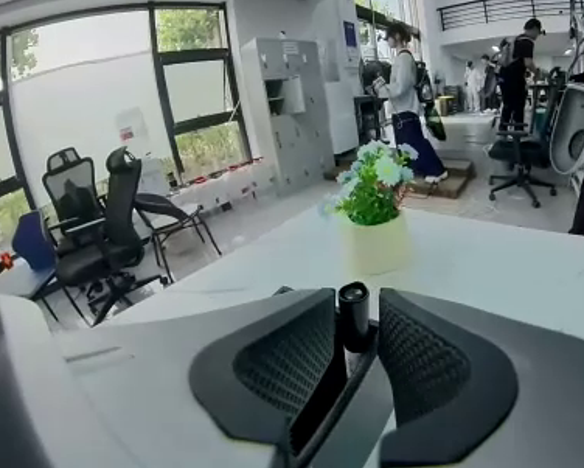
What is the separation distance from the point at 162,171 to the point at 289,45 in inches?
77.55

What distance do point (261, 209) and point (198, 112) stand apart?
4.741ft

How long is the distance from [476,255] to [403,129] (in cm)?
192.2

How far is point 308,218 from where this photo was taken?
0.54 metres

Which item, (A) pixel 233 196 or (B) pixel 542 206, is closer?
(B) pixel 542 206

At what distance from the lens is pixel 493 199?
4.950 ft

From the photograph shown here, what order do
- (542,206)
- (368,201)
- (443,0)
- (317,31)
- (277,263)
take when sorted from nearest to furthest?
1. (368,201)
2. (277,263)
3. (542,206)
4. (317,31)
5. (443,0)

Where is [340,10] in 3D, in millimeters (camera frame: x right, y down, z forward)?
(585, -3696, 2760)

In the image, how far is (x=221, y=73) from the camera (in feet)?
8.62

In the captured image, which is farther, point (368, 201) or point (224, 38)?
point (224, 38)

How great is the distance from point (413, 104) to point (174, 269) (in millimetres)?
2503

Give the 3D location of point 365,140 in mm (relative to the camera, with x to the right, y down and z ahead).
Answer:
(1167, -1511, 3475)

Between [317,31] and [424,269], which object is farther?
[317,31]

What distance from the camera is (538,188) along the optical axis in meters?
1.36

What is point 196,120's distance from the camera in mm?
2693

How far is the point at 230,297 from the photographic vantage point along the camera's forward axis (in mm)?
374

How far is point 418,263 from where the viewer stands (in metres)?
0.32

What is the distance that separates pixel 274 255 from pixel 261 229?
1.88 m

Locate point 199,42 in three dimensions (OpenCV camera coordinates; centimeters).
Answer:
(-130.1, -222.0, 233.0)

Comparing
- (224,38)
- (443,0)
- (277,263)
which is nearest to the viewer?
(277,263)

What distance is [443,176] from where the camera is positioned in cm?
190.1

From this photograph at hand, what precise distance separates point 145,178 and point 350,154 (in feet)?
8.24

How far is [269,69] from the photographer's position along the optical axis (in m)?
2.23
